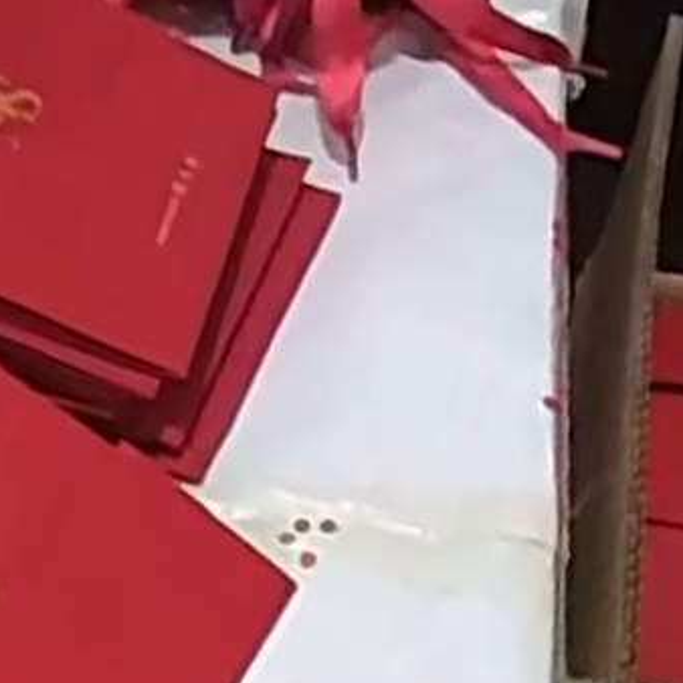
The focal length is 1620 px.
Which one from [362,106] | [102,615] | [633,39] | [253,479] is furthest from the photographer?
[633,39]

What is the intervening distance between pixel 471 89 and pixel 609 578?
210 millimetres

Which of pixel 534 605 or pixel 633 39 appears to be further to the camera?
pixel 633 39

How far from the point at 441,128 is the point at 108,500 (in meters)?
0.23

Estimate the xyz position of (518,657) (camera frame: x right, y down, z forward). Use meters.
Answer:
(0.053, 0.095, 0.482)

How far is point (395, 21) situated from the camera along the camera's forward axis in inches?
25.76

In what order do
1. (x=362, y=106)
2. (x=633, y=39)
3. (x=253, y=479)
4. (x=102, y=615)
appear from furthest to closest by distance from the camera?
(x=633, y=39) > (x=362, y=106) > (x=253, y=479) > (x=102, y=615)

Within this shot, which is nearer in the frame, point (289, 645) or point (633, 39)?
point (289, 645)

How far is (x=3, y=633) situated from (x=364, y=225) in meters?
0.22

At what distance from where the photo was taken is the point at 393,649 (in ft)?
1.61

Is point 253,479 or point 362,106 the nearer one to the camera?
point 253,479

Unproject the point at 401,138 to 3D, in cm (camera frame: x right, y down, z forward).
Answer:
(2.3, -7.8, 62.7)

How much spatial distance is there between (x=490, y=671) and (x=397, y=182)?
0.682ft

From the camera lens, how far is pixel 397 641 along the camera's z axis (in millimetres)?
490

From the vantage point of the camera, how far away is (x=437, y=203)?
607 millimetres

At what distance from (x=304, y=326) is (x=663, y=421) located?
301 millimetres

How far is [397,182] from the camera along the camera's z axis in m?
0.61

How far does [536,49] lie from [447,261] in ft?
0.37

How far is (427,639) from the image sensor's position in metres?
0.49

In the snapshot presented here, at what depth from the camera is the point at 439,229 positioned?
598mm

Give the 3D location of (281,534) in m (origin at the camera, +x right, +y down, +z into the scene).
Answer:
(-0.019, 0.061, 0.510)

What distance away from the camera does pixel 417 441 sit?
52.9 centimetres

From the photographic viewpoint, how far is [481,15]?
63.8 cm
